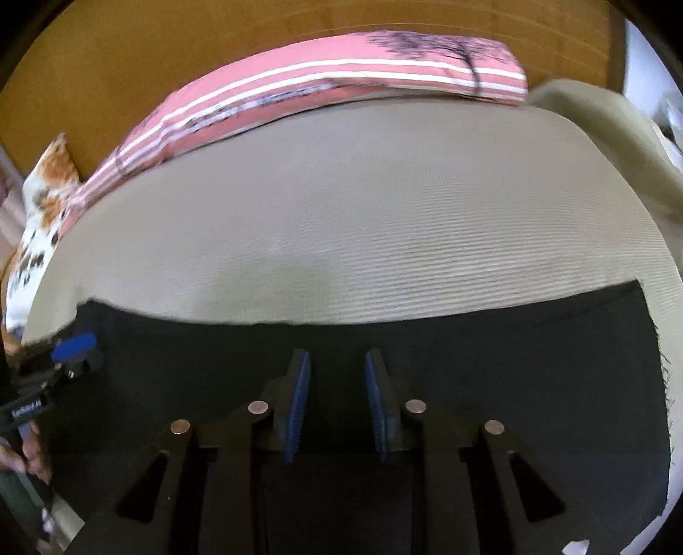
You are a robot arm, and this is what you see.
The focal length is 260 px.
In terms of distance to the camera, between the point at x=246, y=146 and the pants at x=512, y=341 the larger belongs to the point at x=246, y=146.
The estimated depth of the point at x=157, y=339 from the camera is 166 mm.
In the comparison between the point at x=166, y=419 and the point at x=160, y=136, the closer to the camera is the point at x=166, y=419.
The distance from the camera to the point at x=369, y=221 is 185 mm.
